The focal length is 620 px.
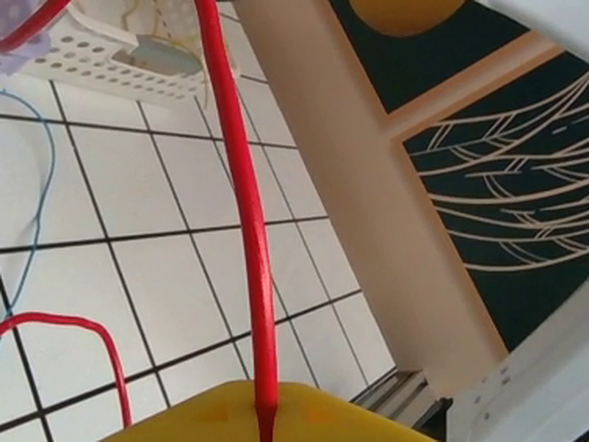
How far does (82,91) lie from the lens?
1.645 feet

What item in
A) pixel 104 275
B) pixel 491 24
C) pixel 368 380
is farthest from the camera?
pixel 491 24

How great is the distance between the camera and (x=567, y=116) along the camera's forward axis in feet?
2.40

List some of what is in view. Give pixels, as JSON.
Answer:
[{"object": "red wire", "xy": [231, 140]}]

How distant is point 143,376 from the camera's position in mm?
425

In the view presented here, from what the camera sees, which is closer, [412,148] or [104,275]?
[104,275]

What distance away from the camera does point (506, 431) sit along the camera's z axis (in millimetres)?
416

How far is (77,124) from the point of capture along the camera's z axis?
1.571 feet

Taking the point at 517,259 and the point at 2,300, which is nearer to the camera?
the point at 2,300

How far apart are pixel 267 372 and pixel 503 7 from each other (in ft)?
0.87

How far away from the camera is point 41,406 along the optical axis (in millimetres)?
351

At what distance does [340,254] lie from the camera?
2.563 feet

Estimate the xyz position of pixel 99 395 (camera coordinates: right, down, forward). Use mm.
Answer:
(-123, 110, 388)

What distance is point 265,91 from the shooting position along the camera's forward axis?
816 millimetres

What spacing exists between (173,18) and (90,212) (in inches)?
10.29

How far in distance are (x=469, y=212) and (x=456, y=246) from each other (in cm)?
4.6

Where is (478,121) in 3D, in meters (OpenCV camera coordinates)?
(0.227, -0.124, 0.778)

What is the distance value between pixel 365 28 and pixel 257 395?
31.77 inches
